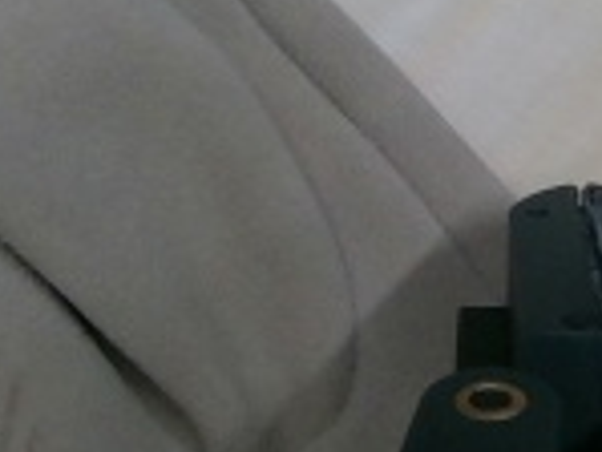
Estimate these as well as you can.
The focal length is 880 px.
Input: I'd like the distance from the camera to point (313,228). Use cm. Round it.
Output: 10 cm, roughly.
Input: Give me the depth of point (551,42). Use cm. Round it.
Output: That's 13 cm.
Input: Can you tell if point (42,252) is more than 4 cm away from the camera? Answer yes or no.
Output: Yes
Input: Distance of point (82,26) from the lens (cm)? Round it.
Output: Roughly 11 cm from the viewpoint.
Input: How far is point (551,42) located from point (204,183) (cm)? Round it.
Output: ~6 cm
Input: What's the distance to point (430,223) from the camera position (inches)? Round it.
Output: Roughly 4 in.
